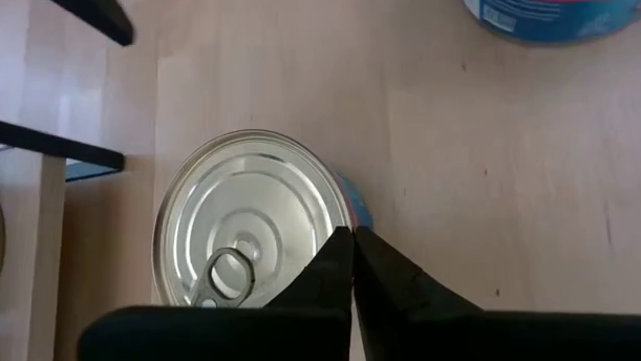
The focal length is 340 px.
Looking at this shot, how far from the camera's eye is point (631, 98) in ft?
0.40

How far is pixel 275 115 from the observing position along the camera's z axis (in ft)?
0.57

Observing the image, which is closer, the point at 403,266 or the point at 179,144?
the point at 403,266

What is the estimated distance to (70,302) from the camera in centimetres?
20.8

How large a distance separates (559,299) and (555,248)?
1.8 centimetres

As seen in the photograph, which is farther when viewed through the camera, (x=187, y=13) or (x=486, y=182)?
(x=187, y=13)

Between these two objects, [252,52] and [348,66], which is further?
[252,52]

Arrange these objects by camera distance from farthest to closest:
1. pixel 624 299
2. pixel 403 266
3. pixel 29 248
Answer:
pixel 29 248 > pixel 624 299 > pixel 403 266

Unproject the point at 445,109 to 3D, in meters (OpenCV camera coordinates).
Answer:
(0.053, -0.030, 0.145)

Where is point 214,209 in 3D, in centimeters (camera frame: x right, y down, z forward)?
(-3.9, 1.1, 12.6)

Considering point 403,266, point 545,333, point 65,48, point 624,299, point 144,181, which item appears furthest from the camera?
point 65,48

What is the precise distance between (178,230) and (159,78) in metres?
0.12

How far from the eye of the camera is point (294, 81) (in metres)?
0.17

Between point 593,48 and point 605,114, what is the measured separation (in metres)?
0.03

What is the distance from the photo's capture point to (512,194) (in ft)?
0.43

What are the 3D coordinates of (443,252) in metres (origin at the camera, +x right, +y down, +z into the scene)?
(0.050, 0.029, 0.136)

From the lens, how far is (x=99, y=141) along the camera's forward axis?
22.1cm

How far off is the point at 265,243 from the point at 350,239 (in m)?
0.04

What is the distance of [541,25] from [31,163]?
235 millimetres

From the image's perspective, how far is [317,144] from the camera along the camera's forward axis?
16.4 centimetres

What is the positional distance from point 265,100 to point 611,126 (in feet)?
0.48

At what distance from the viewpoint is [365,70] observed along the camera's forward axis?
0.16 m

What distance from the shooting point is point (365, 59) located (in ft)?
0.53
